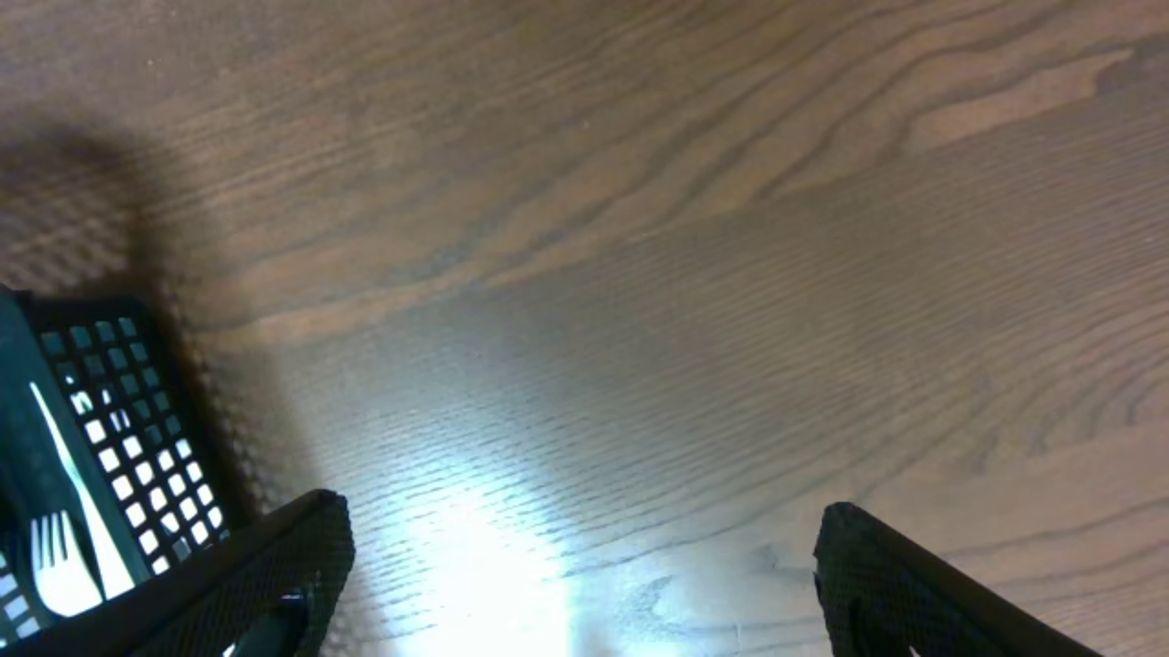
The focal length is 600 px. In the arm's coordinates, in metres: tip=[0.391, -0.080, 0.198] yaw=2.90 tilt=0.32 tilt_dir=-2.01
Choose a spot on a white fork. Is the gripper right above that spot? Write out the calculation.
White fork: at (70, 595)
Where the gripper would land: (553, 347)
Gap right in the picture ≈ -0.243 m
Gap up in the picture ≈ -0.125 m
Picture right, in the arm's axes = (cos(yaw), sin(yaw)) = (cos(2.90), sin(2.90)) = (-0.971, 0.239)
Picture up, in the arm's axes = (-sin(yaw), cos(yaw)) = (-0.239, -0.971)
Move = gap right × picture right + gap up × picture up = -0.243 × (-0.971, 0.239) + (-0.125) × (-0.239, -0.971) = (0.266, 0.063) m
New position = tip + move = (0.391, -0.080) + (0.266, 0.063) = (0.657, -0.017) m
Length of the move = √(0.266² + 0.063²) = 0.273 m
Lined up (within 0.02 m)? 0.273 ≥ 0.02, so no
